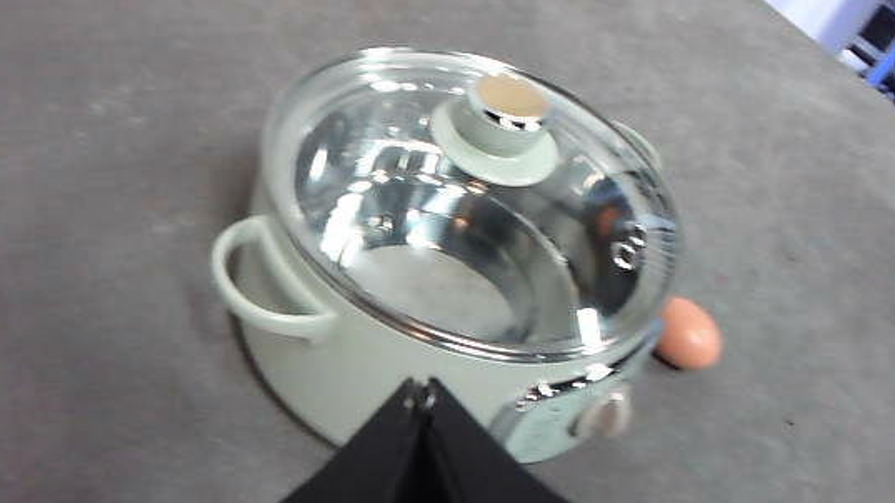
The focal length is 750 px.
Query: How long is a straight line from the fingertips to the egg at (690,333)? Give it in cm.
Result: 43.3
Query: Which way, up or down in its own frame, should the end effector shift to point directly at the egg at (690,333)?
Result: down
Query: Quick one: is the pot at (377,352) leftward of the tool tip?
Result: Yes
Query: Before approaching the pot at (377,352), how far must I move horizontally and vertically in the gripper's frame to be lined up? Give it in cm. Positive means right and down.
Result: (-2.0, 9.5)
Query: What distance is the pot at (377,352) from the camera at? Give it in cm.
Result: 35.1
